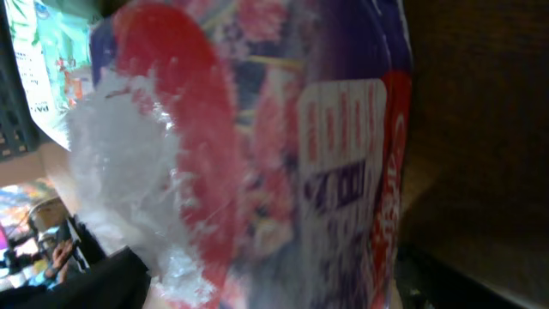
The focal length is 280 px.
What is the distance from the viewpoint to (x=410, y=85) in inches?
3.35

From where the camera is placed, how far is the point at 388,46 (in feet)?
0.249

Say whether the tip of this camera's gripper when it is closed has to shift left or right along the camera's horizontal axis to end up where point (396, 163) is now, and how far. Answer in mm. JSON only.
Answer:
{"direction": "right", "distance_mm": 40}

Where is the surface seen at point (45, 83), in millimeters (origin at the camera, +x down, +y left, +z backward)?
(-61, 198, -241)

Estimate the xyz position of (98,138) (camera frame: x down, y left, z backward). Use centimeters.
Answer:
(-0.5, 5.4, -8.5)

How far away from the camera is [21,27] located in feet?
0.733

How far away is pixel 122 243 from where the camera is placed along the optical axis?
0.272 ft

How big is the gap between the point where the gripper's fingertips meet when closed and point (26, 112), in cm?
58.3

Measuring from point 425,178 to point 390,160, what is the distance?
15mm

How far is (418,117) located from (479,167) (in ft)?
0.072

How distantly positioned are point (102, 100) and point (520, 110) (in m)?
0.116

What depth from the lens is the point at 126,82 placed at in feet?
0.264

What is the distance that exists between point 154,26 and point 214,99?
2.8 centimetres

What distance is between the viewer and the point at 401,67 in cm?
8.1

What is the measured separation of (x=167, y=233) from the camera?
77 mm

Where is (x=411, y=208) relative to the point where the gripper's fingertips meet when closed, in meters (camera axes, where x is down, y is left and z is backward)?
(-0.016, -0.048, -0.001)

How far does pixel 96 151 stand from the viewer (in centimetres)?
8.5

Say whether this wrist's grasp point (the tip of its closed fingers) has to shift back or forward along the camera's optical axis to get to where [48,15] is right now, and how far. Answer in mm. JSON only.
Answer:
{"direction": "forward", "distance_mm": 96}

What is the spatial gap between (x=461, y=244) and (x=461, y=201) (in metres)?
0.015

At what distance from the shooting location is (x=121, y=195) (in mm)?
82

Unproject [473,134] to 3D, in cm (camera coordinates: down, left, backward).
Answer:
(-0.5, -5.7, -7.8)
